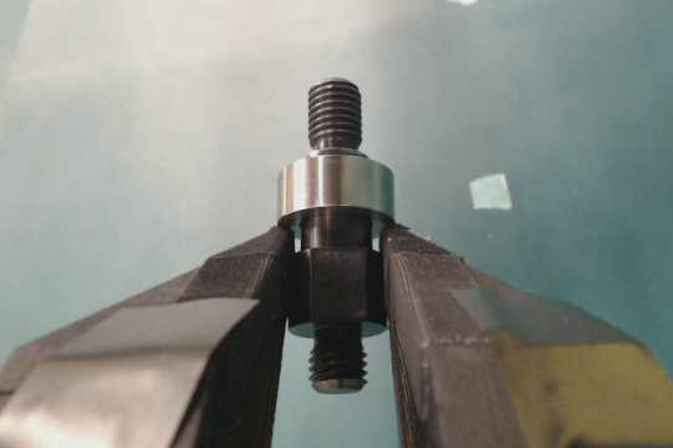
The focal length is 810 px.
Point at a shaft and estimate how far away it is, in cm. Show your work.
Location: (335, 115)
Endpoints: (335, 79), (335, 392)
Size in the image = 392 − 79 = 313 px
Physical size ≈ 6.2 cm
Distance = focal length × physical size / size in the image = 810 × 6.2 / 313 = 16.0 cm
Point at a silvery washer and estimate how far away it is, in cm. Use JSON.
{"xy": [335, 187], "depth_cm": 15.7}
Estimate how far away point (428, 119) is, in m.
0.226
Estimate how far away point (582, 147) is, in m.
0.210
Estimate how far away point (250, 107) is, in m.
0.249
